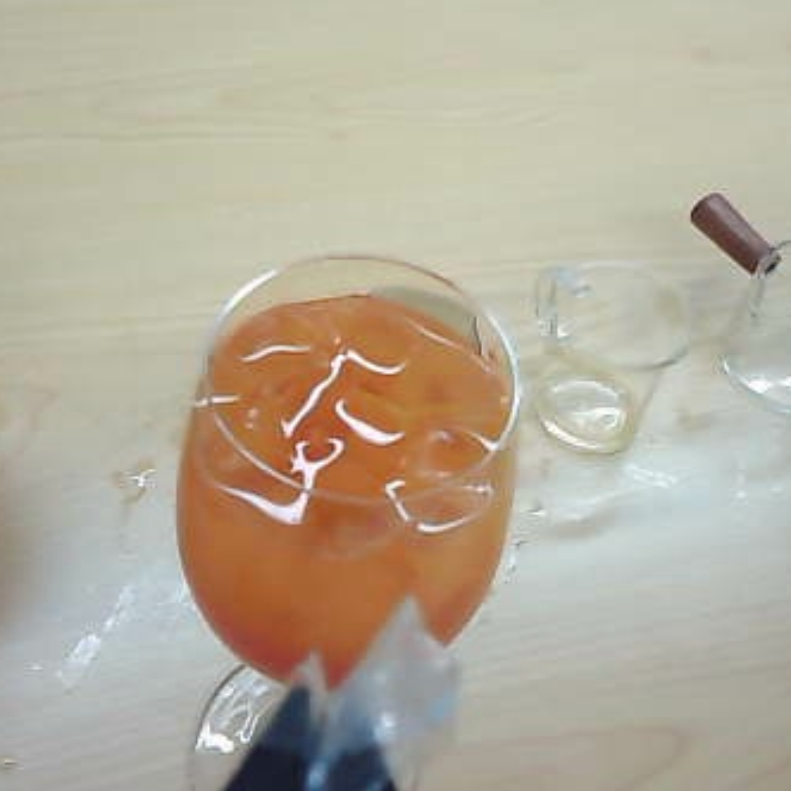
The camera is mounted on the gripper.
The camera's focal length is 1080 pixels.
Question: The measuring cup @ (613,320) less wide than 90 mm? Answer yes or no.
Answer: Yes.

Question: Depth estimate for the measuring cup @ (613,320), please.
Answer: 516 mm.

